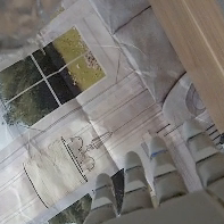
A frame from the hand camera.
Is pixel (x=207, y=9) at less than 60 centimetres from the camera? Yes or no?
Yes
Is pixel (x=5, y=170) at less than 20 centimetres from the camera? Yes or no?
No
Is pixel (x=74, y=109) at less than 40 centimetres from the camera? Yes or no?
No
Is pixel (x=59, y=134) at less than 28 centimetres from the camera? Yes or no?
No
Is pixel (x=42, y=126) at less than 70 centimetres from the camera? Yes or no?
Yes
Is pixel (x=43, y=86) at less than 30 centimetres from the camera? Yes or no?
No
